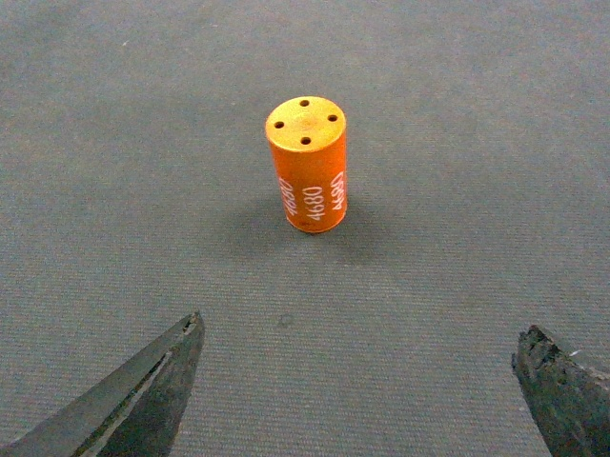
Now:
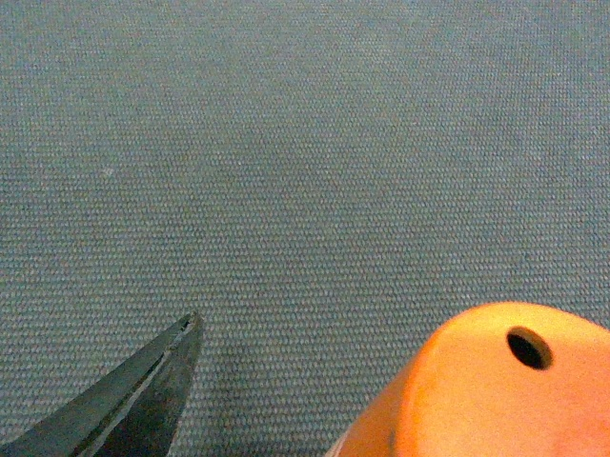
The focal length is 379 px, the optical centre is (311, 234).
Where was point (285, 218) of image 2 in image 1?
hidden
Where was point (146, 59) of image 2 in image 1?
[246, 66]
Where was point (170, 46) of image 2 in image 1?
[256, 62]
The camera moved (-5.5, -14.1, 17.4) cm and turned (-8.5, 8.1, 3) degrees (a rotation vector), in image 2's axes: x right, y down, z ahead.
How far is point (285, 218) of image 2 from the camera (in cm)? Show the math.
Same point in image 1: hidden, so can't triangulate
Depth ≈ 12.5 cm
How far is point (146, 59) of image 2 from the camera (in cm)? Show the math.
Same point in image 1: (246, 66)
Lens distortion: small
Corrected for the turn = (246, 66) rotated by (8.5, -8.1, -3) degrees = (169, -9)
Parallax in y = -9 − 59 = -68 px
Pixels from centre = -9 − 234 = -243 px
Depth = (focal length × move down − pixels from centre × move ahead) ÷ parallax = (379 × (-14.1) − (-243) × 17.4) ÷ (-68) = (-5343.9 − (-4228.2)) ÷ (-68) = -1115.7 ÷ (-68) = 16.4 cm
